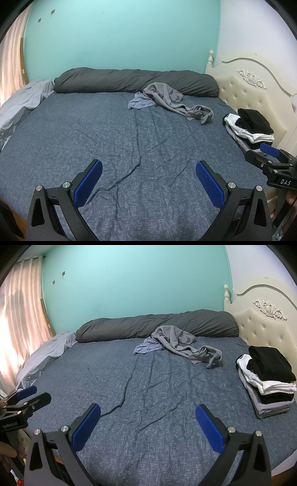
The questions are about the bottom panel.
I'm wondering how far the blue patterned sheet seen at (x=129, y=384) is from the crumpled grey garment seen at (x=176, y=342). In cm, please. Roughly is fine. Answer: 46
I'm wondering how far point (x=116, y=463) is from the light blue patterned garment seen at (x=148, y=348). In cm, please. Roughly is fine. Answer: 77
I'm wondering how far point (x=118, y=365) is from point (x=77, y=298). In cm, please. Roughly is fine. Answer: 129
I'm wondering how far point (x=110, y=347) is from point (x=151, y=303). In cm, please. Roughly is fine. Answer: 67
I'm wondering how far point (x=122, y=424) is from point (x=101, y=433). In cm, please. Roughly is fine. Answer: 9
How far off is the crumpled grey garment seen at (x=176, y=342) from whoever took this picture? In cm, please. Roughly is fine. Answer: 80
